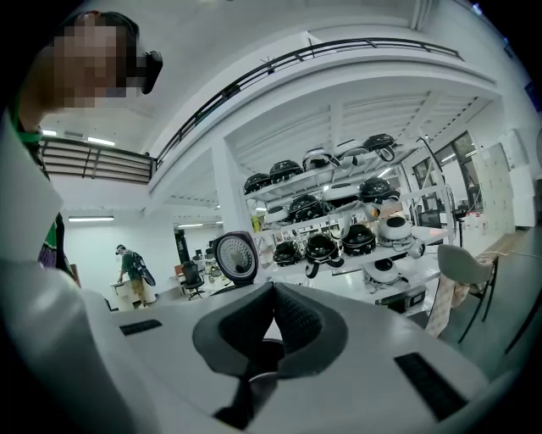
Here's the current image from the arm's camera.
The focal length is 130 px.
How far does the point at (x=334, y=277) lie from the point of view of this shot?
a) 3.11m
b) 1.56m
b
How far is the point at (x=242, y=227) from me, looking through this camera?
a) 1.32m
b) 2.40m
a
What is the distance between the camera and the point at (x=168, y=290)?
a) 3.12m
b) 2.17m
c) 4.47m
a
